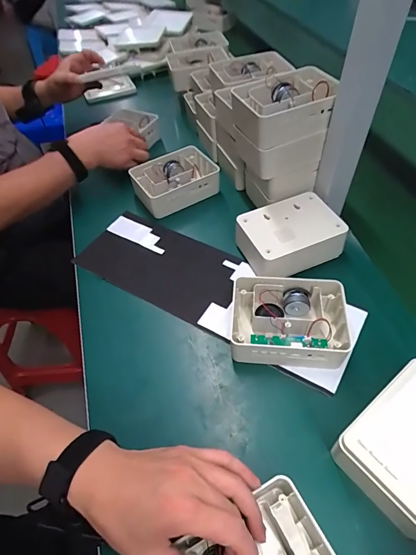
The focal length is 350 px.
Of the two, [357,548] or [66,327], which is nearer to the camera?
[357,548]

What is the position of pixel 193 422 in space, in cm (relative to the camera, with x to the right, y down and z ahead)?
(-1.7, 16.7, 40.6)

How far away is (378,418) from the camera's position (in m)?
0.346

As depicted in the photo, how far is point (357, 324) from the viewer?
468 millimetres

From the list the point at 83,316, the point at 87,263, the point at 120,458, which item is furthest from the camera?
the point at 87,263

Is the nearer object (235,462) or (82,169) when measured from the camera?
(235,462)

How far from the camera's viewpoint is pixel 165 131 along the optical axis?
2.476 feet

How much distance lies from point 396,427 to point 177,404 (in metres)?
0.232

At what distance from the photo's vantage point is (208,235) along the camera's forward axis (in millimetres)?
623

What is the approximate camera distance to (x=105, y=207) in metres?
0.686

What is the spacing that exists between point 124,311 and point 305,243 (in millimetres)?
278

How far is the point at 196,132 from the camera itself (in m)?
0.768

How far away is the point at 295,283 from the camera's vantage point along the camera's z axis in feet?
1.535

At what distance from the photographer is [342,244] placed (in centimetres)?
52.7

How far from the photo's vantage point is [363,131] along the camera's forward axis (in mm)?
472

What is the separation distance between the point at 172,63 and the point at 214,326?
2.370ft

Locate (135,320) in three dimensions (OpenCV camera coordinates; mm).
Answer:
(-104, 62, 503)

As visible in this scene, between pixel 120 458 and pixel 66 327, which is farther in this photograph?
pixel 66 327

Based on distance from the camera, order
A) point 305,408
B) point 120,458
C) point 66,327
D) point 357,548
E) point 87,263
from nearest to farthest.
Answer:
1. point 120,458
2. point 357,548
3. point 305,408
4. point 87,263
5. point 66,327

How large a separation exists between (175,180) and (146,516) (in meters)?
0.509

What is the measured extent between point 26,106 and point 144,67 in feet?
1.176

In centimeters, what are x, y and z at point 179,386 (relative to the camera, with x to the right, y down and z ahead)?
(-3.6, 13.5, 43.5)

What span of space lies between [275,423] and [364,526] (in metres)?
0.121
